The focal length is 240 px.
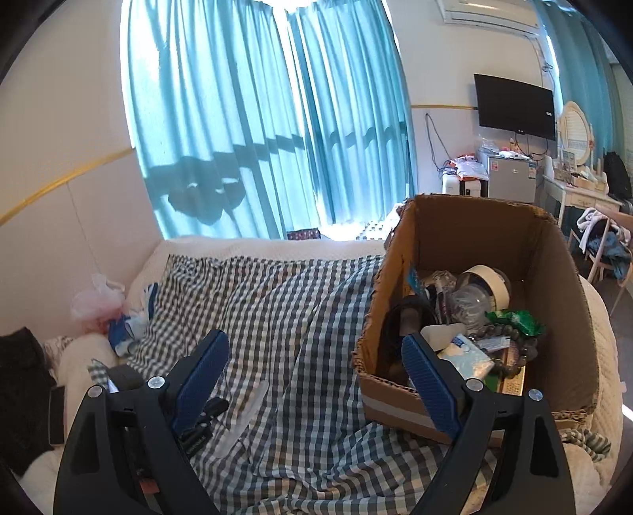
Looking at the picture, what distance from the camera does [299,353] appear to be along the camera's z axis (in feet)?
1.206

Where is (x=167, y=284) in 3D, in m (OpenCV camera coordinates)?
(-0.396, 0.049, 0.564)

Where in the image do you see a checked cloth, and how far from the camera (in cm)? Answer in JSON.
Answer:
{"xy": [277, 296], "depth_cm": 48.1}

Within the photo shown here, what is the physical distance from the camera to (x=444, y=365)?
8.0 centimetres

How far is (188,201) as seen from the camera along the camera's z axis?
1.058 meters

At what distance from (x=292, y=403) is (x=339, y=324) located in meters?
0.144

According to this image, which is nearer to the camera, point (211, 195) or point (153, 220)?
point (153, 220)

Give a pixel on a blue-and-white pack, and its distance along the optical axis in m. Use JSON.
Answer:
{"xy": [467, 356], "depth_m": 0.187}

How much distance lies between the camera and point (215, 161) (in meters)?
1.100

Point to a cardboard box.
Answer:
[554, 278]

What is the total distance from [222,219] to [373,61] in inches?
68.29

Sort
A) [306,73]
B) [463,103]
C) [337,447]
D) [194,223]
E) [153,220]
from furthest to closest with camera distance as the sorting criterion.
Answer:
[306,73], [463,103], [194,223], [153,220], [337,447]

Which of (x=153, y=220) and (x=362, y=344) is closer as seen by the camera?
(x=362, y=344)

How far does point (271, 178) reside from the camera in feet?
5.286

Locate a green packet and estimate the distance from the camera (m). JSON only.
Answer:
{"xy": [515, 317], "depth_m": 0.208}

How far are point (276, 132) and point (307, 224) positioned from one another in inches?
33.97

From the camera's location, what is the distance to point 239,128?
4.055 ft

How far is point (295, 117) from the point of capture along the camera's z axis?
1.829 meters

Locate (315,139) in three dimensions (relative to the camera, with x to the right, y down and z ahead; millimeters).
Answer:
(-8, -1131, 1992)

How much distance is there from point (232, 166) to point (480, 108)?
1.776m

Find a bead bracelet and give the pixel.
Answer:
(522, 341)

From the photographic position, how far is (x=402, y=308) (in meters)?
0.265
